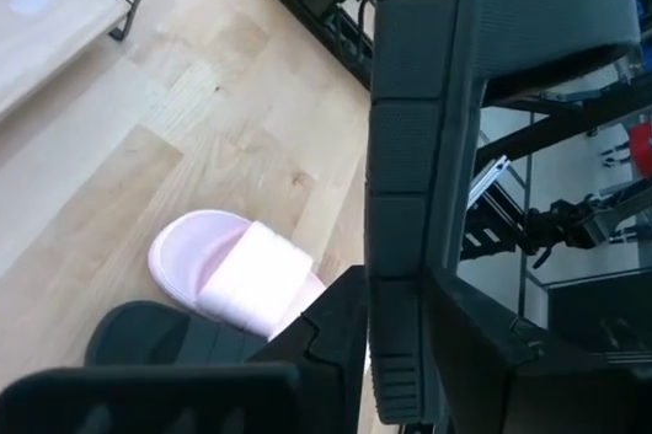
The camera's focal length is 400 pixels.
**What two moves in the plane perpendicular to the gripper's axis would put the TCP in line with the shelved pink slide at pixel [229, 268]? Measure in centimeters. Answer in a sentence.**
Move the gripper 12.7 cm to the left and 10.2 cm down.

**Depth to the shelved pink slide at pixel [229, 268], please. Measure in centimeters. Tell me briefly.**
It's about 34.1 cm away.

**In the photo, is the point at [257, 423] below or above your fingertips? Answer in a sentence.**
The point at [257, 423] appears below the fingertips in the photo.

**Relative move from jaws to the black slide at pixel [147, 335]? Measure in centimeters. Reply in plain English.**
To get to the black slide at pixel [147, 335]: 18.0 cm to the left, 13.5 cm down and 16.1 cm forward.

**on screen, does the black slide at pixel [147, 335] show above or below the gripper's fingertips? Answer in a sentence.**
The black slide at pixel [147, 335] appears below the gripper's fingertips in the shot.

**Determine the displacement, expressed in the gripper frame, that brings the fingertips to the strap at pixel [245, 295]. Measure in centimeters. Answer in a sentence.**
The move is 11.2 cm to the left, 12.2 cm down and 19.8 cm forward.

